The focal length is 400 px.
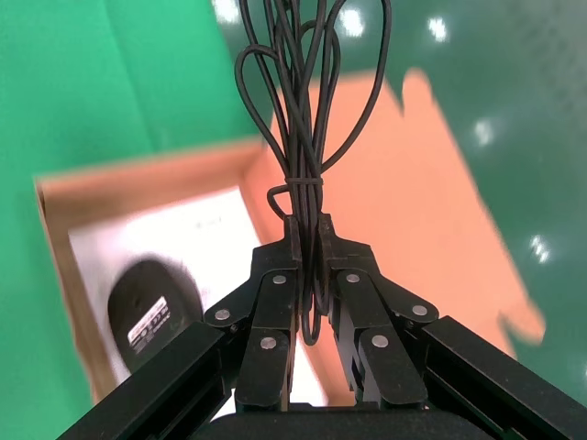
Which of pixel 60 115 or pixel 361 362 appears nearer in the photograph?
pixel 361 362

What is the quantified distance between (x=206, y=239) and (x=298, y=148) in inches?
8.60

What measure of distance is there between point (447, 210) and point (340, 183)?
5.26 inches

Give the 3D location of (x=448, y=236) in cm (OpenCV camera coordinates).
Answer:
(15.8, 1.7, 41.3)

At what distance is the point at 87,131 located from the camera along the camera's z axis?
0.326 metres

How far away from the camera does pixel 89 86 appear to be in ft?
1.113

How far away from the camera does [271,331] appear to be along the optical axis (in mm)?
94

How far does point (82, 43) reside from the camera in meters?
0.349

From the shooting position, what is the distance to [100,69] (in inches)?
13.79

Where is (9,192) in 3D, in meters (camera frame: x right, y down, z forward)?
(-0.205, -0.020, 0.282)

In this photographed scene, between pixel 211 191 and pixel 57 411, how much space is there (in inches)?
7.92

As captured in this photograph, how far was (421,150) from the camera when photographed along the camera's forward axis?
0.434 metres

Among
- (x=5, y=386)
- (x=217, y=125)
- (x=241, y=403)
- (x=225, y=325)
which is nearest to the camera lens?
(x=241, y=403)

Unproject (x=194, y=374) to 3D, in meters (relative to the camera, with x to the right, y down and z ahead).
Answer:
(-0.021, 0.033, 0.085)

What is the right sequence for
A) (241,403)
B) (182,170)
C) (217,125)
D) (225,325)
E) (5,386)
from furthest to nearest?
1. (217,125)
2. (182,170)
3. (5,386)
4. (225,325)
5. (241,403)

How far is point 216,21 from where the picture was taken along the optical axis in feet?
1.447

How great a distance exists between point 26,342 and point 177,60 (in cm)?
28.4

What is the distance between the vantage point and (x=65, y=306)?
26.6 cm

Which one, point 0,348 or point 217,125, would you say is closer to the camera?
point 0,348

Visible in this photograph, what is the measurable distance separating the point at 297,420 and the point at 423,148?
0.412 metres

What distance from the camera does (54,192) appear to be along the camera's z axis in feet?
0.845

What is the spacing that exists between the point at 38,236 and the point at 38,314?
56mm
